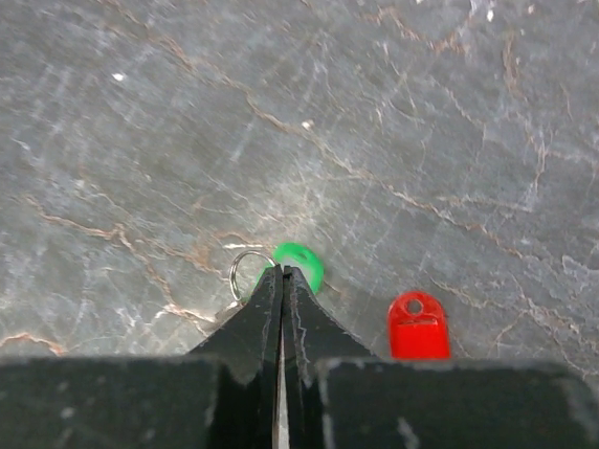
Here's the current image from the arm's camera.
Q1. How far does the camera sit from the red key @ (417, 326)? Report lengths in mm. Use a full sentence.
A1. The depth of the red key @ (417, 326) is 179 mm.

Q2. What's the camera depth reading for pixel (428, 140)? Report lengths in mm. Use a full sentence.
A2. In camera coordinates, pixel (428, 140) has a depth of 191 mm.

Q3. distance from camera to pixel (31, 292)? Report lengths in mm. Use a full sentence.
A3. In this image, the depth of pixel (31, 292) is roughly 226 mm.

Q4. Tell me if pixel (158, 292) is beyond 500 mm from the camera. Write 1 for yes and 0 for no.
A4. 0

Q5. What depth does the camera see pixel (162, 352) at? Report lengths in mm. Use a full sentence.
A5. Pixel (162, 352) lies at roughly 206 mm from the camera.

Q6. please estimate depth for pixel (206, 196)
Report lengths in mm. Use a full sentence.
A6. The range from the camera to pixel (206, 196) is 211 mm.

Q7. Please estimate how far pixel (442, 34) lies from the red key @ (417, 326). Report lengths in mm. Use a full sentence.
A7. Pixel (442, 34) and the red key @ (417, 326) sit about 124 mm from each other.

